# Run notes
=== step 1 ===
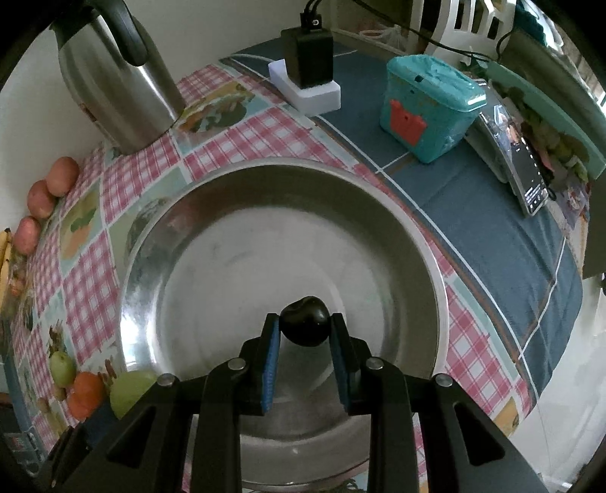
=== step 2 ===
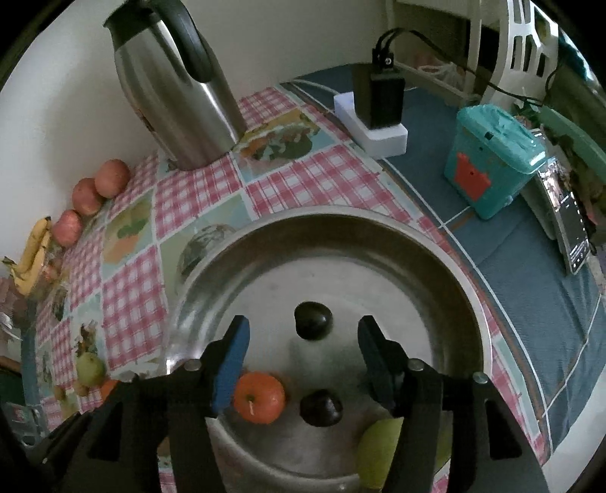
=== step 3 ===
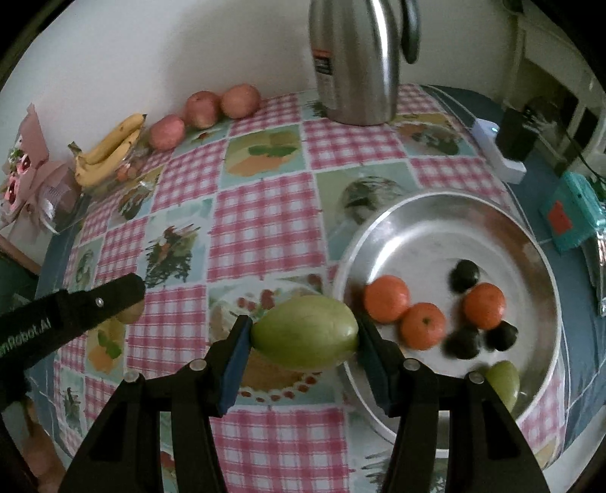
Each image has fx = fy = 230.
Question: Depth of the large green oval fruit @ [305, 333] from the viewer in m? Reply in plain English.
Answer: The range from the camera to the large green oval fruit @ [305, 333] is 0.094 metres.

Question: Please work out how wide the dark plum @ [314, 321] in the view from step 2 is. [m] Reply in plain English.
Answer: To fit around the dark plum @ [314, 321] in the view from step 2, the fingers should spread 0.025 metres.

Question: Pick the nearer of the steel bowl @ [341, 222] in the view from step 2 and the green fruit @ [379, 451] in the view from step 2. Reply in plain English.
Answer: Of the steel bowl @ [341, 222] in the view from step 2 and the green fruit @ [379, 451] in the view from step 2, the shallower in depth is the green fruit.

